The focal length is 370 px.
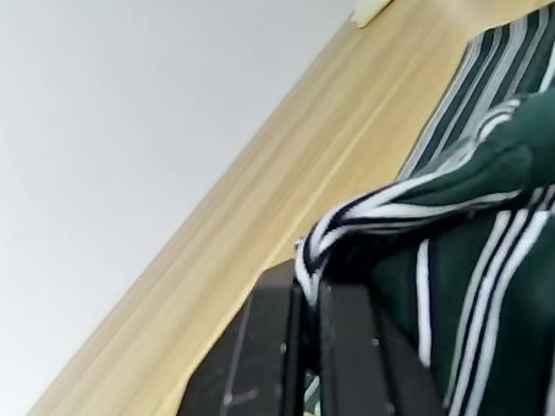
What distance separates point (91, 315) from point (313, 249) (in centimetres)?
57.9

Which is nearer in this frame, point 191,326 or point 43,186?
point 191,326

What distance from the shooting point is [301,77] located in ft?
2.231

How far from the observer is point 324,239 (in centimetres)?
7.6

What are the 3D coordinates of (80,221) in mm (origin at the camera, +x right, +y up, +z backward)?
(-277, -20, -546)

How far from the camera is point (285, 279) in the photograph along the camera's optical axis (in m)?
0.073

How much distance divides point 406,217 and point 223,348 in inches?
1.86

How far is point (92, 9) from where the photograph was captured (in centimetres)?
53.7

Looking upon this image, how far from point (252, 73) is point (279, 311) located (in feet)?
2.054

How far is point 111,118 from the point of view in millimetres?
555

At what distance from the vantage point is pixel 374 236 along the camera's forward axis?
7.9 cm

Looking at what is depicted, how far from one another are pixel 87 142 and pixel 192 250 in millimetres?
214

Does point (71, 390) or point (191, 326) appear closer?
point (191, 326)

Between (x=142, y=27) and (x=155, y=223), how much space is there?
0.949ft

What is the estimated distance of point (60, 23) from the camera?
0.521m

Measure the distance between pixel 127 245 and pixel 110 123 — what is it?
0.179 metres

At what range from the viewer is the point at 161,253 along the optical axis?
60.1 cm

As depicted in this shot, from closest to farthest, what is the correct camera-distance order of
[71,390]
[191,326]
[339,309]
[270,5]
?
1. [339,309]
2. [191,326]
3. [71,390]
4. [270,5]

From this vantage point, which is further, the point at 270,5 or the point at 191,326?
the point at 270,5

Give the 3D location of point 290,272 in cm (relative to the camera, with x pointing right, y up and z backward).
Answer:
(0.3, -1.3, -7.4)

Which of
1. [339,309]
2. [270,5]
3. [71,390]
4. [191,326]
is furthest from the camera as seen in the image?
[270,5]

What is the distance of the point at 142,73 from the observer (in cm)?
56.8

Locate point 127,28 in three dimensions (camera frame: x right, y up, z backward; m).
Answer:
(-0.213, 0.257, -0.557)
